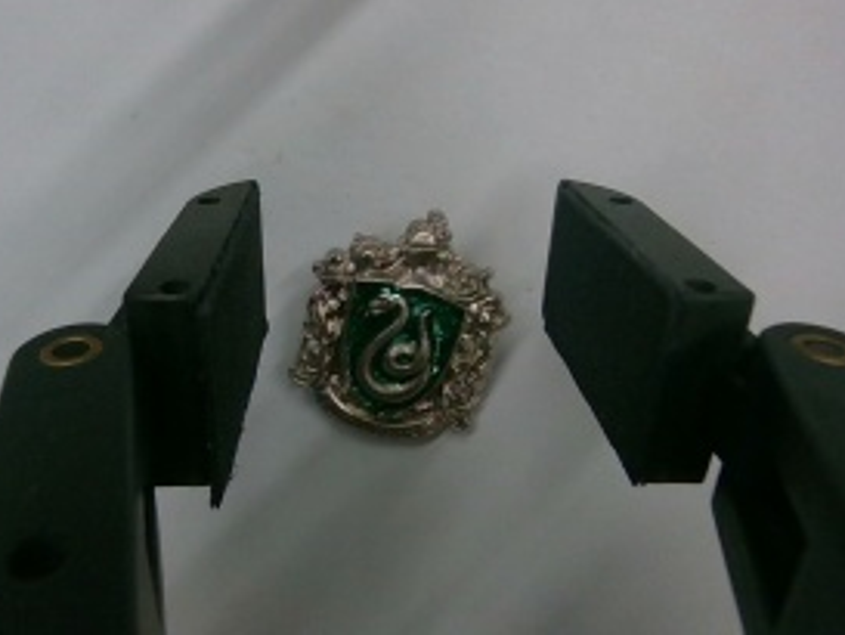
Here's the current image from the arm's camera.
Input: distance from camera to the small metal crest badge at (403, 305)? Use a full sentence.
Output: The z-distance from the camera to the small metal crest badge at (403, 305) is 11.4cm.
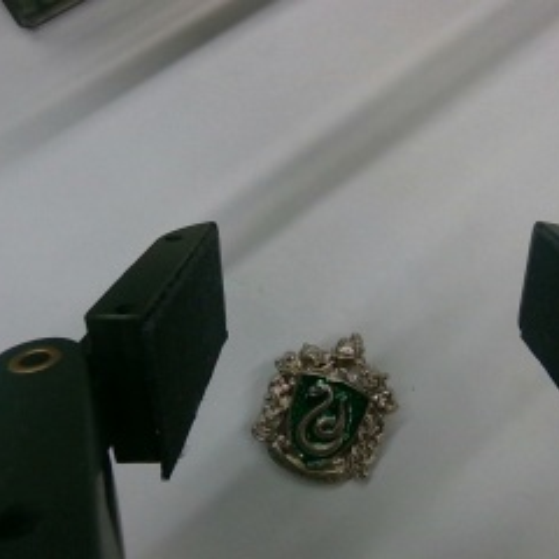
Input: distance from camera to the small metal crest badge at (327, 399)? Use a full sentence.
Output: The z-distance from the camera to the small metal crest badge at (327, 399) is 13.1cm.
